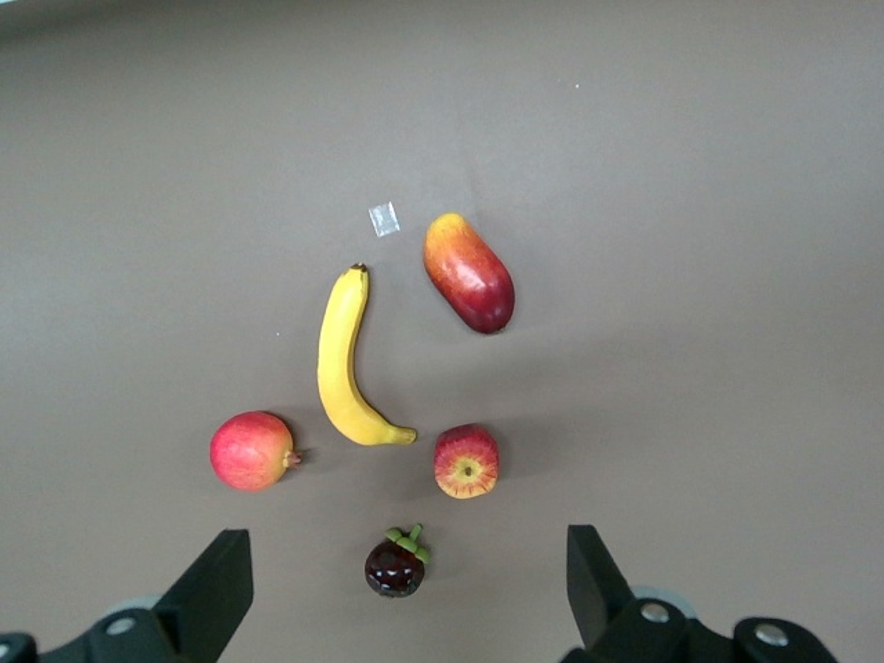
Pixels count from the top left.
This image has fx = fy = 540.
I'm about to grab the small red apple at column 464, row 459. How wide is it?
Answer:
61 mm.
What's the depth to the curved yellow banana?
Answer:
534 mm.
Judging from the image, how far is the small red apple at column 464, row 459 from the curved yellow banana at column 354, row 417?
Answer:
118 mm.
